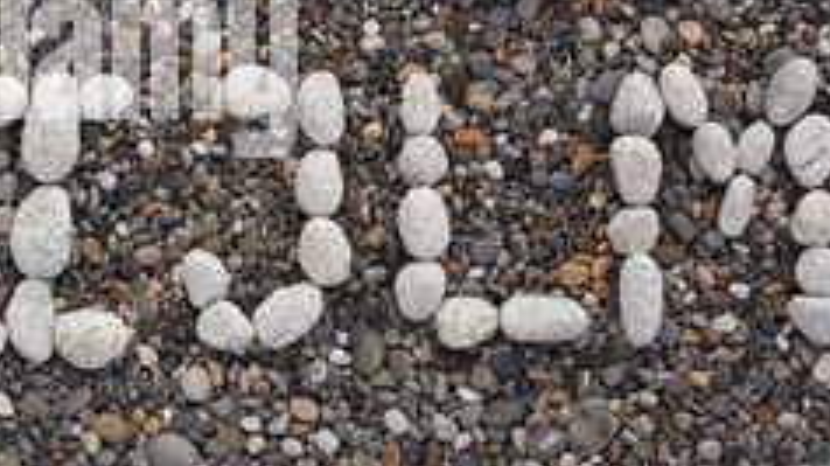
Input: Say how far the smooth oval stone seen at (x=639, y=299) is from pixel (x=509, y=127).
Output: 0.4 ft
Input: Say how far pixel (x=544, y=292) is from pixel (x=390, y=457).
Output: 0.4 ft
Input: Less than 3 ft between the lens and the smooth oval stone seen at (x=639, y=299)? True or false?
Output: False
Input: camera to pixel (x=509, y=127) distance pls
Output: 4.6 ft
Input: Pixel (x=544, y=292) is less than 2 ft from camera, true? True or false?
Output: False
